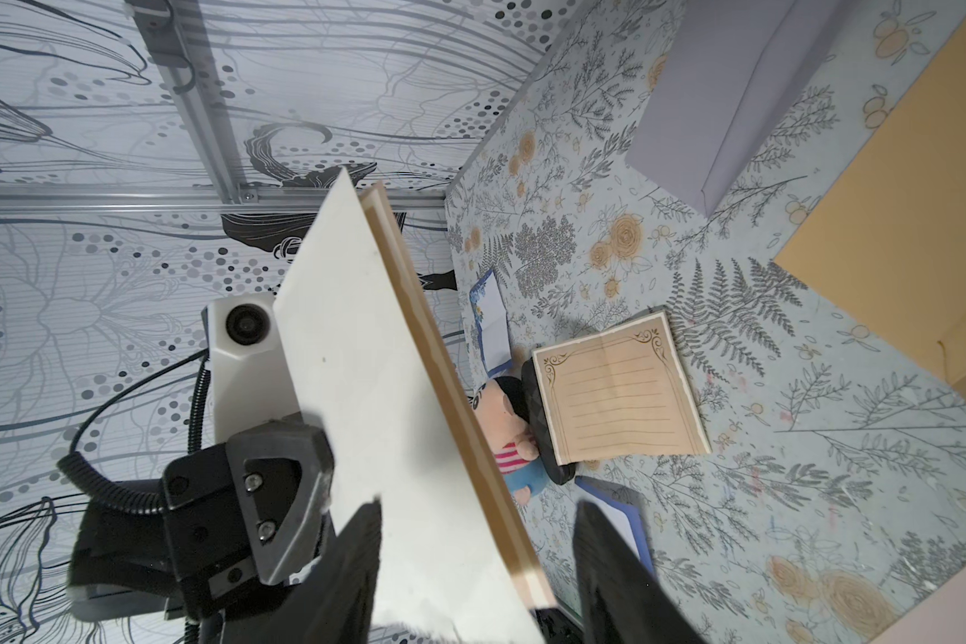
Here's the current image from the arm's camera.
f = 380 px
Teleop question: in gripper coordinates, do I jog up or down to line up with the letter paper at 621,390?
down
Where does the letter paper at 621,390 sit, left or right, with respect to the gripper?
right
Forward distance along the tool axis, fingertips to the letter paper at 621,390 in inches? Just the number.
11.3
